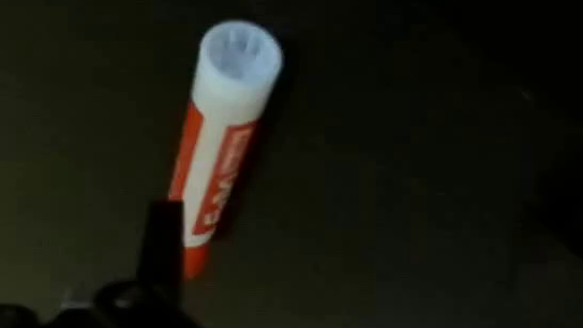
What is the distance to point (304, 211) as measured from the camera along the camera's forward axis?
21.3 cm

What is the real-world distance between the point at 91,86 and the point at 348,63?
0.347 ft

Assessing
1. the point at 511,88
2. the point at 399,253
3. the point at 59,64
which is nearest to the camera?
the point at 511,88

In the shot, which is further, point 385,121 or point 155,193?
point 155,193

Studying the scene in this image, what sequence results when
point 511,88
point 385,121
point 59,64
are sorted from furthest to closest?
point 59,64
point 385,121
point 511,88

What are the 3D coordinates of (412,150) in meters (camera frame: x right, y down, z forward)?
(0.026, -0.003, 0.174)

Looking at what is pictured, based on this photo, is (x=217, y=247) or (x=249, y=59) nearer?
(x=249, y=59)

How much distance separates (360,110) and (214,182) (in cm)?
5.4

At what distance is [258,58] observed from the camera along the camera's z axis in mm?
177

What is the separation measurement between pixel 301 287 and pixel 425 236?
0.202 ft

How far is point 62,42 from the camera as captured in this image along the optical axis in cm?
23.6

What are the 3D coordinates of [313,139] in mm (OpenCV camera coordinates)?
(5, -6, 192)

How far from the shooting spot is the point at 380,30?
157 mm

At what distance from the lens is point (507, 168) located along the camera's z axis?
16.2 cm

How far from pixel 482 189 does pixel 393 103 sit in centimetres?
2.6

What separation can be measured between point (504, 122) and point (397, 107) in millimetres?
23

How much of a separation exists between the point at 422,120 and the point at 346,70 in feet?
0.063

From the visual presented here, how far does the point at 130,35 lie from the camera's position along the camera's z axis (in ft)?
0.691

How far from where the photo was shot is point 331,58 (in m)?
0.170

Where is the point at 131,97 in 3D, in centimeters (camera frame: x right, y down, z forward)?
(-4.8, -2.0, 23.2)

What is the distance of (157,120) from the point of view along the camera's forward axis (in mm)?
233

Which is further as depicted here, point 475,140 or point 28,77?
point 28,77

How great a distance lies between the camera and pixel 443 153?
0.555 feet
